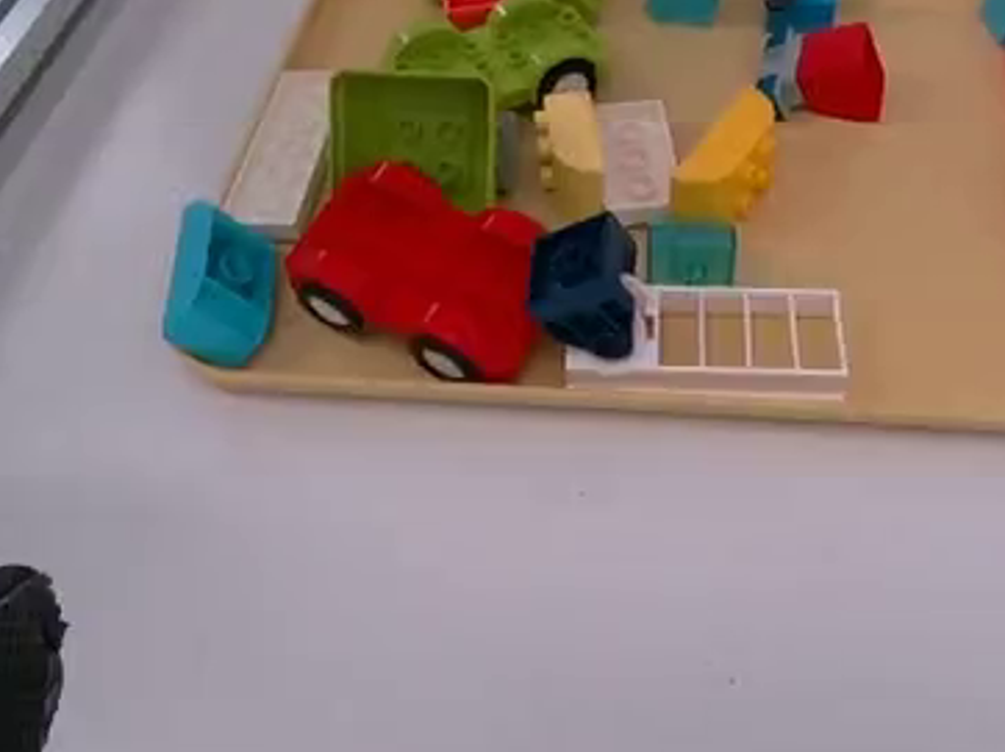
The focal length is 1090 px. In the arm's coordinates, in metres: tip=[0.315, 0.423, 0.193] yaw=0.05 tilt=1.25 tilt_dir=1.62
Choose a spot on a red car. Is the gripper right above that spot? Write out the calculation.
Red car: at (415, 273)
Spot straight below the gripper: below the image
Offset right in the image ≈ -0.063 m
Offset up in the image ≈ 0.217 m
Image right, in the arm's axes = (cos(yaw), sin(yaw)) = (cos(0.05), sin(0.05)) = (0.999, 0.050)
Image up, in the arm's axes = (-sin(yaw), cos(yaw)) = (-0.050, 0.999)
Move = offset right × image right + offset up × image up = -0.063 × (0.999, 0.050) + 0.217 × (-0.050, 0.999) = (-0.074, 0.214) m
New position = tip + move = (0.315, 0.423) + (-0.074, 0.214) = (0.241, 0.637) m
Length of the move = √((-0.074)² + 0.214²) = 0.226 m
Lined up (within 0.02 m)? 0.226 ≥ 0.02, so no
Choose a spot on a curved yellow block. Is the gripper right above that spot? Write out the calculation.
Curved yellow block: at (723, 156)
Spot straight below the gripper: below the image
Offset right in the image ≈ 0.050 m
Offset up in the image ≈ 0.277 m
Image right, in the arm's axes = (cos(yaw), sin(yaw)) = (cos(0.05), sin(0.05)) = (0.999, 0.050)
Image up, in the arm's axes = (-sin(yaw), cos(yaw)) = (-0.050, 0.999)
Move = offset right × image right + offset up × image up = 0.050 × (0.999, 0.050) + 0.277 × (-0.050, 0.999) = (0.036, 0.279) m
New position = tip + move = (0.315, 0.423) + (0.036, 0.279) = (0.351, 0.702) m
Length of the move = √(0.036² + 0.279²) = 0.281 m
Lined up (within 0.02 m)? 0.281 ≥ 0.02, so no
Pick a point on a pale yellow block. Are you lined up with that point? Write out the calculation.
Pale yellow block: at (570, 151)
Spot straight below the gripper: below the image
Offset right in the image ≈ -0.009 m
Offset up in the image ≈ 0.282 m
Image right, in the arm's axes = (cos(yaw), sin(yaw)) = (cos(0.05), sin(0.05)) = (0.999, 0.050)
Image up, in the arm's axes = (-sin(yaw), cos(yaw)) = (-0.050, 0.999)
Move = offset right × image right + offset up × image up = -0.009 × (0.999, 0.050) + 0.282 × (-0.050, 0.999) = (-0.023, 0.281) m
New position = tip + move = (0.315, 0.423) + (-0.023, 0.281) = (0.292, 0.704) m
Length of the move = √((-0.023)² + 0.281²) = 0.282 m
Lined up (within 0.02 m)? 0.282 ≥ 0.02, so no
